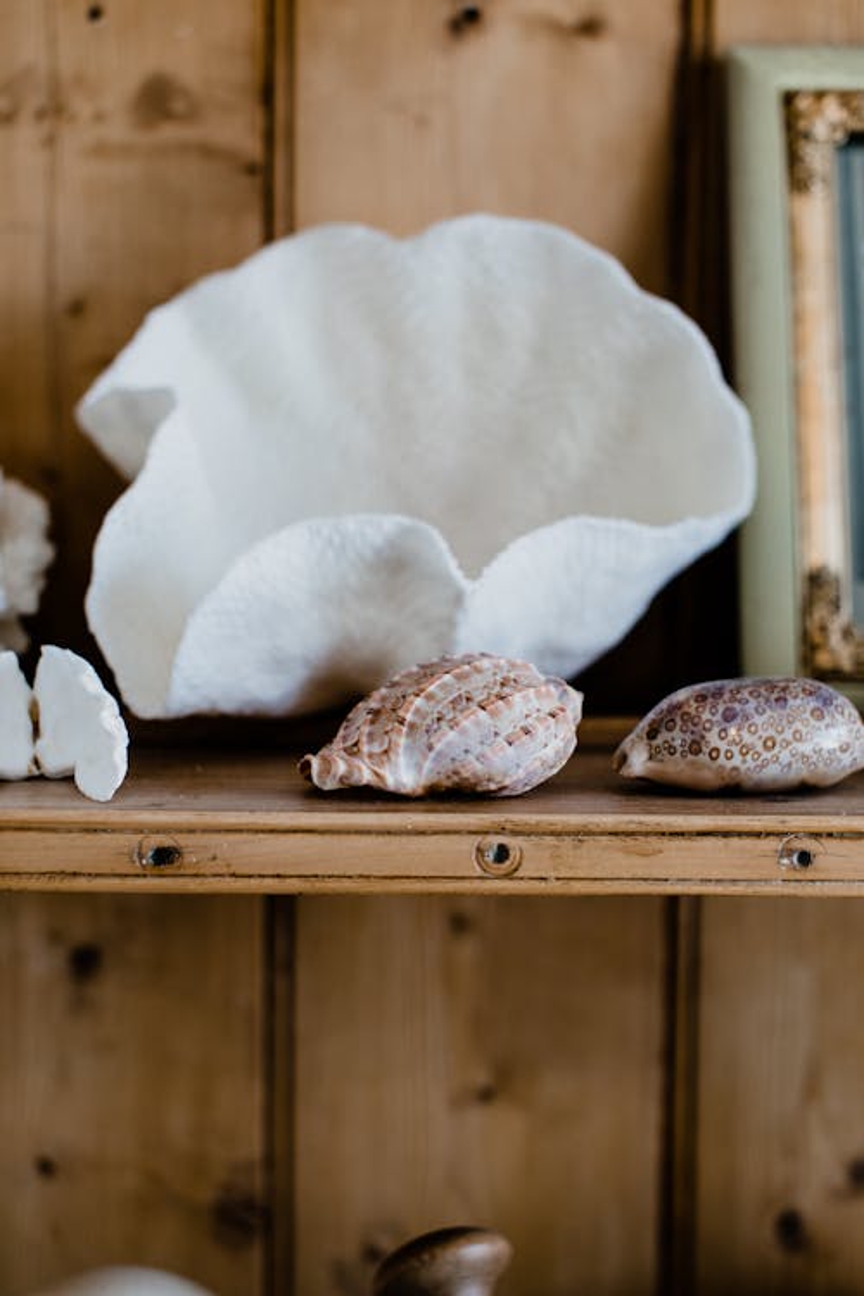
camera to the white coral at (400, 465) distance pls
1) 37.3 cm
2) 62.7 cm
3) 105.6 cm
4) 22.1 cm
2
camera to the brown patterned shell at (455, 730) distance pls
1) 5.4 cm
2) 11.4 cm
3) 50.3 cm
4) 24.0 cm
3
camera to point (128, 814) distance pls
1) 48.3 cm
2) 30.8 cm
1
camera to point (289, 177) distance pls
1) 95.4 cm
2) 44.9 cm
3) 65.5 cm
3
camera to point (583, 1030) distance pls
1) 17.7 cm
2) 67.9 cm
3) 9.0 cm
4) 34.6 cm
2
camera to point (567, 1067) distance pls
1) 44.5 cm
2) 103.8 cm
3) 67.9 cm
3
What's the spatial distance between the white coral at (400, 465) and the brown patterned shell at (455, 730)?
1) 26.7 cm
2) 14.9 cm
2
